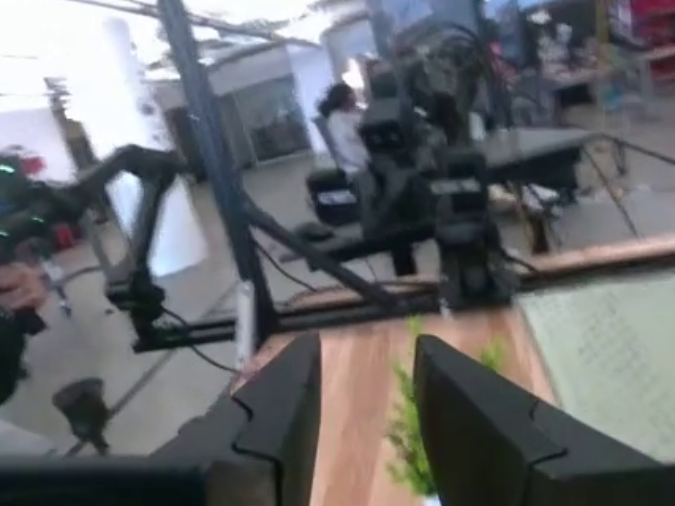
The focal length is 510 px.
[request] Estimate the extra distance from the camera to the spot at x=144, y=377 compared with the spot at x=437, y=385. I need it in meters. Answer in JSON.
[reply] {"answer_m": 2.64}
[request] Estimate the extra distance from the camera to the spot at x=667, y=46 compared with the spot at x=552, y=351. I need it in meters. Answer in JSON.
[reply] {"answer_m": 3.75}
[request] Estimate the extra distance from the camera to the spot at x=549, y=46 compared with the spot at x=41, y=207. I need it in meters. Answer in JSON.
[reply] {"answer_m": 3.37}
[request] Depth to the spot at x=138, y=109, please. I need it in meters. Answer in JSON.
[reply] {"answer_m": 3.87}
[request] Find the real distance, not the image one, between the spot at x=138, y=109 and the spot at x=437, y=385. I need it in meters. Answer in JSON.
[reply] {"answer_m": 4.23}
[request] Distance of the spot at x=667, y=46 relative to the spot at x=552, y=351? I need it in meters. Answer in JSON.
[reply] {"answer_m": 4.78}
